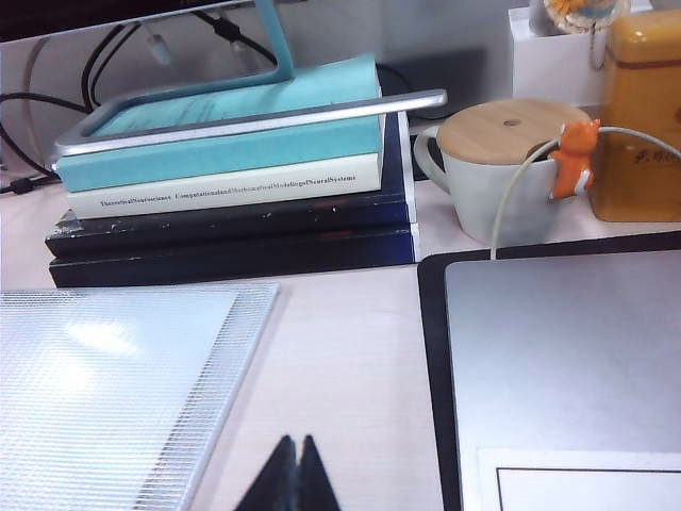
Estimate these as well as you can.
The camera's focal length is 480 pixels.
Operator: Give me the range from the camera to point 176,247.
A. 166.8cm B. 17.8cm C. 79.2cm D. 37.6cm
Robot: D
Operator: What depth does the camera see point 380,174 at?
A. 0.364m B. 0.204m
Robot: A
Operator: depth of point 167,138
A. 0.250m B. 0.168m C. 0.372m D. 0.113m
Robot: C
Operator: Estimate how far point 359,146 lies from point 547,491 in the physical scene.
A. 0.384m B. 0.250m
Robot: B
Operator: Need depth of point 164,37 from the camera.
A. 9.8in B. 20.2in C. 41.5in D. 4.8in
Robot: B
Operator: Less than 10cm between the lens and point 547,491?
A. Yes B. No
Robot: B
